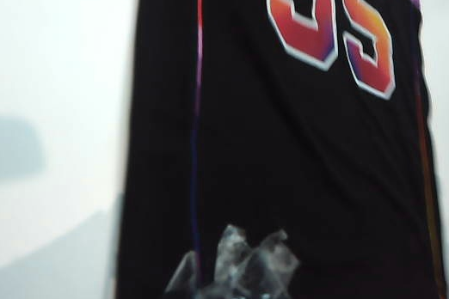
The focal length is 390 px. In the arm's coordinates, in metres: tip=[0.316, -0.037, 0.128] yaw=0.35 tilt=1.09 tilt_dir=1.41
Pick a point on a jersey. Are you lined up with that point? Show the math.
Jersey: at (301, 167)
Going straight down, the gripper lands at: (49, 269)
Gap right in the image: about 0.167 m
Gap up in the image: about 0.074 m
Image right, in the arm's axes = (cos(yaw), sin(yaw)) = (cos(0.35), sin(0.35)) = (0.939, 0.343)
Image up, in the arm's axes = (-sin(yaw), cos(yaw)) = (-0.343, 0.939)
Move = gap right * image right + gap up * image up = 0.167 * (0.939, 0.343) + 0.074 * (-0.343, 0.939) = (0.131, 0.127) m
Target = tip + move = (0.316, -0.037) + (0.131, 0.127) = (0.447, 0.090) m
Distance to move = sqrt(0.131^2 + 0.127^2) = 0.182 m
Lined up (within 0.02 m)? 0.182 >= 0.02, so no
